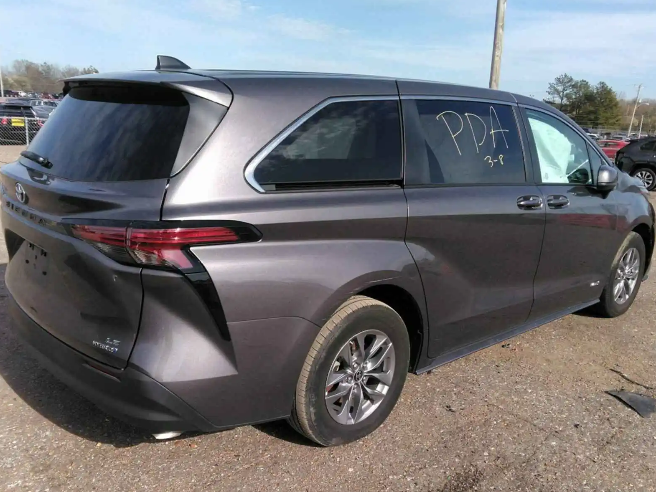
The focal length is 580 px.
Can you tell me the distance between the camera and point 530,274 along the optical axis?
3.93 meters

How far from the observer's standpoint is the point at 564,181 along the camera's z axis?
4236mm

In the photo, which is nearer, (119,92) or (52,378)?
(119,92)

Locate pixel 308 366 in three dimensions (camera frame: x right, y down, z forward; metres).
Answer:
(-0.09, 0.57, 2.70)

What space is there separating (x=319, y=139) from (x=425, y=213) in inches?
29.1

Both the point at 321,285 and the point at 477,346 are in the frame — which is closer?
the point at 321,285

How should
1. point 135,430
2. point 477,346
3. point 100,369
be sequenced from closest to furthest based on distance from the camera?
point 100,369 < point 135,430 < point 477,346

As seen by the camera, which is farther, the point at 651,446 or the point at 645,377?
the point at 645,377

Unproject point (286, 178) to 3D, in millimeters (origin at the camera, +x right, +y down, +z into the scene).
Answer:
(-188, -308, 2628)

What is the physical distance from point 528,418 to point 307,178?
6.57 feet

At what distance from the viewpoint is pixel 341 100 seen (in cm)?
292

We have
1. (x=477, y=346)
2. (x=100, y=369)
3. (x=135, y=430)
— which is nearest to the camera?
(x=100, y=369)

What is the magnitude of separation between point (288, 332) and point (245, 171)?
729mm

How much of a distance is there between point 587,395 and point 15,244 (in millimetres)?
3557

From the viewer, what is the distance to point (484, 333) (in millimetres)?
3708

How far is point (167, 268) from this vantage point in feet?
7.44

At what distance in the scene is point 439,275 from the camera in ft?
10.6

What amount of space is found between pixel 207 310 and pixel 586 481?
6.76ft

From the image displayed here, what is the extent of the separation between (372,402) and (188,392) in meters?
1.14

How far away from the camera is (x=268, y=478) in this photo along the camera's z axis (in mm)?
2728

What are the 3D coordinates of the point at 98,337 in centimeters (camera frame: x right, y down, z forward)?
(-98, 39, 244)

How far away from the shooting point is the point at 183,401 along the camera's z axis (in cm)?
236

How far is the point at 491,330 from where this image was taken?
12.3 ft
